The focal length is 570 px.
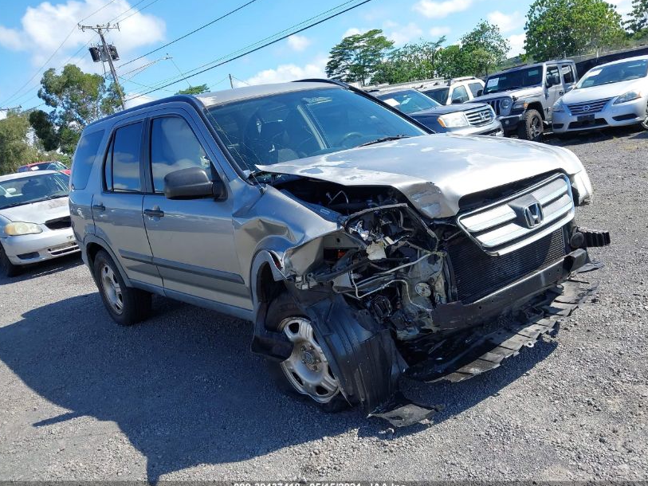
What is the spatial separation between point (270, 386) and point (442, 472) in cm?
159

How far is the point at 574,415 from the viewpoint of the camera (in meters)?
3.11

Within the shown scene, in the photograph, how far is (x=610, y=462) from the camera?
2.69m

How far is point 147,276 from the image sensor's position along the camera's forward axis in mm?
5241

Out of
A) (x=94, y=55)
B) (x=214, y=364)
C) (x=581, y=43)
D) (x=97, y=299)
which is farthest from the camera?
(x=581, y=43)

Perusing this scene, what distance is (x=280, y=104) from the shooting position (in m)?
4.48

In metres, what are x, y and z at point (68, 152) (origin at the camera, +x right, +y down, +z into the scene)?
(-21.25, -7.51, 47.71)

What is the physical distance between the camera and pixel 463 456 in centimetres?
295

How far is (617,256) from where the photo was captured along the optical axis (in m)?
5.34

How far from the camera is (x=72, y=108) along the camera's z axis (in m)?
45.3

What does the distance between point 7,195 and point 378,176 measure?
32.2 feet

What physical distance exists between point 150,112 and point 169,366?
2.16 meters

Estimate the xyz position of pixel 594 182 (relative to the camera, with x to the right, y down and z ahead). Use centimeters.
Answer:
(407, -92, 861)

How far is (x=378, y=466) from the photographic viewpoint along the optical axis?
2983 millimetres

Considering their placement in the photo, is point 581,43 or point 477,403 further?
point 581,43

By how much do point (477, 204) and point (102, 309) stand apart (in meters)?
5.36

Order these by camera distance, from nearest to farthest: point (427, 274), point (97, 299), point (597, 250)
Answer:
point (427, 274) < point (597, 250) < point (97, 299)

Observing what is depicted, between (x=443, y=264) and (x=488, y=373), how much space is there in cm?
103

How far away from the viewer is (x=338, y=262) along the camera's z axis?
316 centimetres

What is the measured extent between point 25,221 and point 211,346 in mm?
6678

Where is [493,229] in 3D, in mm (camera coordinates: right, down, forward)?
(928, -72, 3135)

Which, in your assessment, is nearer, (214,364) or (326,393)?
(326,393)

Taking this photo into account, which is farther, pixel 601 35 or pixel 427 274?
pixel 601 35
